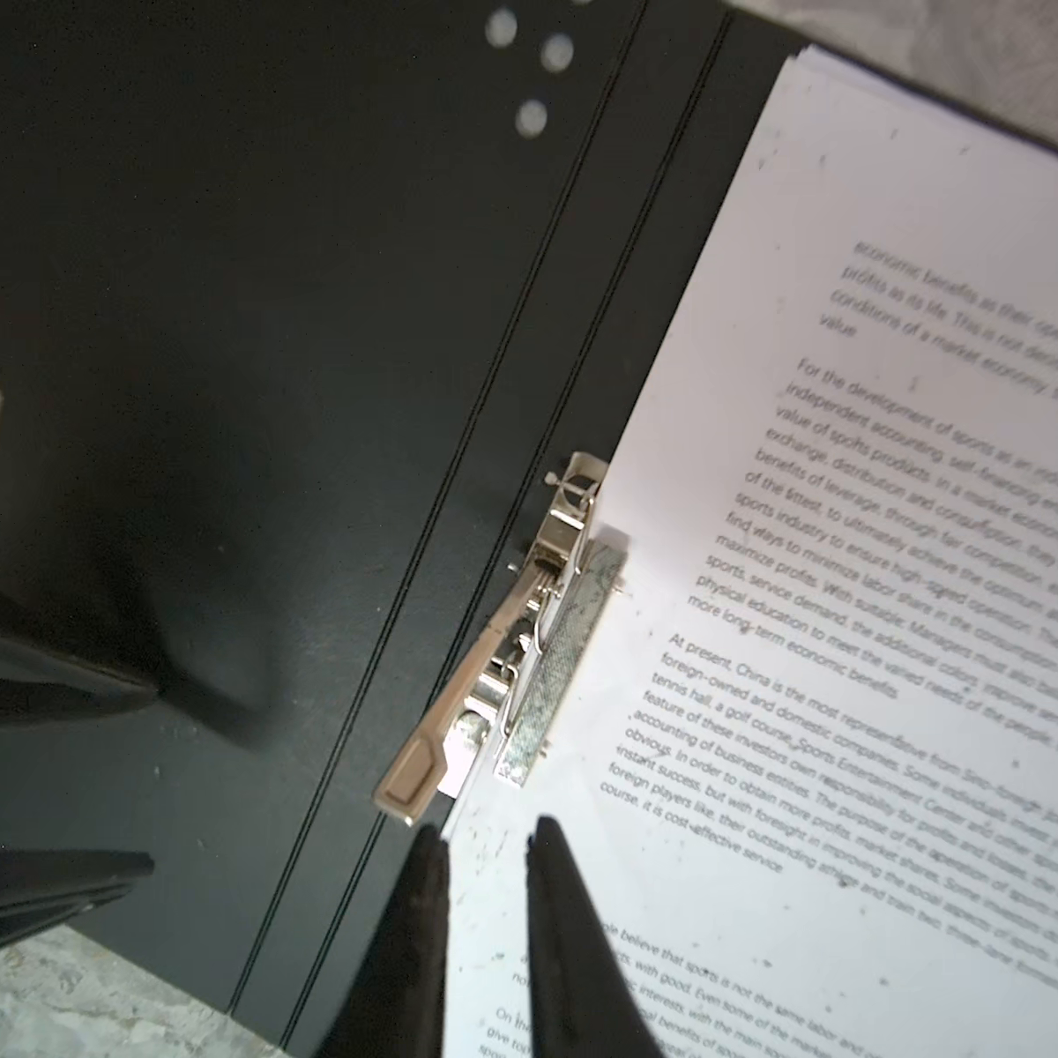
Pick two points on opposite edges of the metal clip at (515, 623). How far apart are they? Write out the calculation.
Actual size ≈ 9.5 cm
Endpoints: (407, 823), (604, 462)
Size in pixels = √((604 − 407)² + (823 − 462)²) = 411 px
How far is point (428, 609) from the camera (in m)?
0.168
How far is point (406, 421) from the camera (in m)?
0.162
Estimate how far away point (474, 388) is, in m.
0.158
